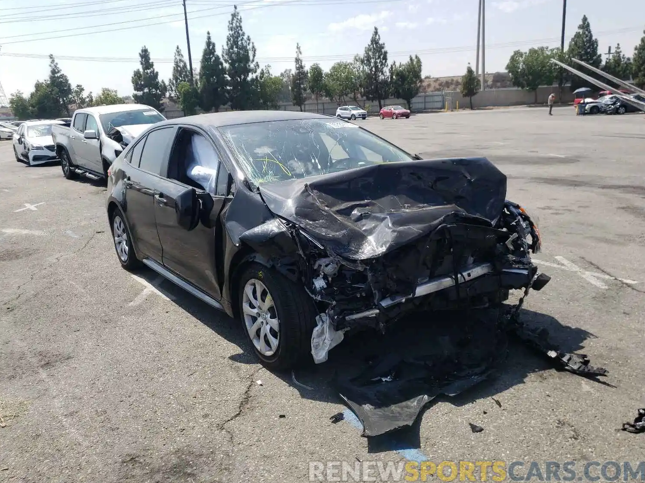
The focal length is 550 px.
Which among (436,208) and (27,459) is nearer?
(27,459)

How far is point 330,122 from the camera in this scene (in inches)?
212

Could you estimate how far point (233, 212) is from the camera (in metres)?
4.02

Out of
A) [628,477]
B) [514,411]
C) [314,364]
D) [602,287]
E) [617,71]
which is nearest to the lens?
[628,477]

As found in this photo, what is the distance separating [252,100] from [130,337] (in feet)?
203

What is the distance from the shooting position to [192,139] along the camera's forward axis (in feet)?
16.3

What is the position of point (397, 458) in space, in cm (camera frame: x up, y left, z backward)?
(-116, -40, -295)

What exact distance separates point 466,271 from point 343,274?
853mm

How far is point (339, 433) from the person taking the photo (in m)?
3.19

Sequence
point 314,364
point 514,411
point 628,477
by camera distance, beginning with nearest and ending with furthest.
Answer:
point 628,477 < point 514,411 < point 314,364

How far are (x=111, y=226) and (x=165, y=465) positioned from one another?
168 inches

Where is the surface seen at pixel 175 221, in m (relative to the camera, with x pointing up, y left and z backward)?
(0.17, 1.28, -4.77)

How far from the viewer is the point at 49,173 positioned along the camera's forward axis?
16.8 meters

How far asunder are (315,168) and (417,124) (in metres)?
34.0

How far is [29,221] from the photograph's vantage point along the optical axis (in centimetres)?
985

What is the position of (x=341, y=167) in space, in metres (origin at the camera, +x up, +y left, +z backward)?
(0.63, -0.16, -4.71)

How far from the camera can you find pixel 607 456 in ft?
9.37

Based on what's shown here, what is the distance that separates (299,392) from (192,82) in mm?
58004

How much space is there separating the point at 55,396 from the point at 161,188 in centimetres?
205

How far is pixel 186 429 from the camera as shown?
3.33 metres

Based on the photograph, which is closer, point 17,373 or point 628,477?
point 628,477

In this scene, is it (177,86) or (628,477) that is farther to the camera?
(177,86)

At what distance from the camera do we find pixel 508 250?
3.96 meters
